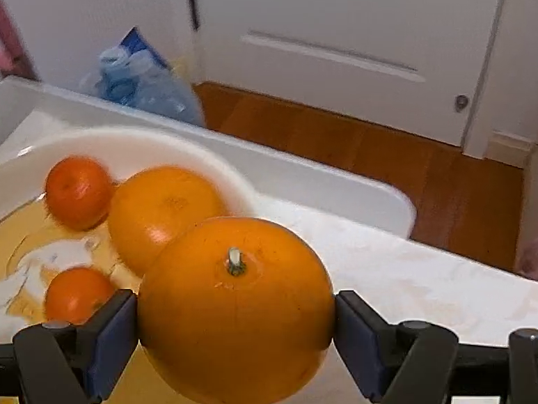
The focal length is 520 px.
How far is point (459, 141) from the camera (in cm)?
126.8
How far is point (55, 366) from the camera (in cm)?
7.9
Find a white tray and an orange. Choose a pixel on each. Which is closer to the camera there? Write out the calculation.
White tray: pixel (21, 111), depth ~ 33.2 cm
Orange: pixel (234, 309), depth ~ 11.7 cm
Compare the depths: 11.7 < 33.2
Closer: orange
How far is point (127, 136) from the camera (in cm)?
28.1
